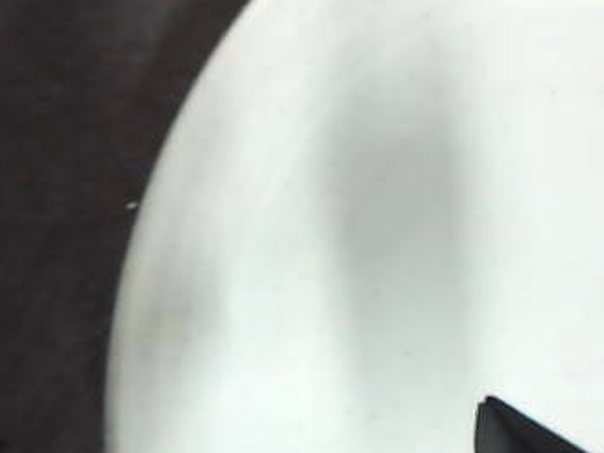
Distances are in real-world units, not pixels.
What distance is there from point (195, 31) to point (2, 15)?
0.113ft

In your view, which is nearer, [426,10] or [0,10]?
[0,10]

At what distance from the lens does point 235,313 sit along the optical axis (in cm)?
14.8

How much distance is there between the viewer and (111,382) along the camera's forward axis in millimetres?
125

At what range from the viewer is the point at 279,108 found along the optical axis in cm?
14.6

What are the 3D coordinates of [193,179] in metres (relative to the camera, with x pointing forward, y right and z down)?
(0.133, -0.018, -0.008)

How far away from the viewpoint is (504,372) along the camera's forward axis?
17.3 cm

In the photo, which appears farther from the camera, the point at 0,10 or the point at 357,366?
the point at 357,366

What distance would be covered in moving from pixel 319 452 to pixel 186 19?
0.278 ft

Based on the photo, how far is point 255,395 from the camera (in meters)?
0.150

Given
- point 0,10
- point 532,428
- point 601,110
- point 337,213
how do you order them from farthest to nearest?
point 601,110
point 337,213
point 0,10
point 532,428

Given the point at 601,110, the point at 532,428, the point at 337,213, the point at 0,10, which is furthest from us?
the point at 601,110

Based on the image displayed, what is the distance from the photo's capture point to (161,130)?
149 millimetres

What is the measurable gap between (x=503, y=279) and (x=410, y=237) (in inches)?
0.88

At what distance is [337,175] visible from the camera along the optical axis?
0.159 metres

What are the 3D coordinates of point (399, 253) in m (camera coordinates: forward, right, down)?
(0.165, 0.019, 0.005)

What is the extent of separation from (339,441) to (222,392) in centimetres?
2.7

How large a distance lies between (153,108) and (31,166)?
2.4 cm

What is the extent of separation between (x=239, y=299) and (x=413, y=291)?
0.038m

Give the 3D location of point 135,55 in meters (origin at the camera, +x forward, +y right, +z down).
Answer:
(0.147, -0.030, -0.031)

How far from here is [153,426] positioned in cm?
13.2

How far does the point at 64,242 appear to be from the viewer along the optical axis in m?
0.143
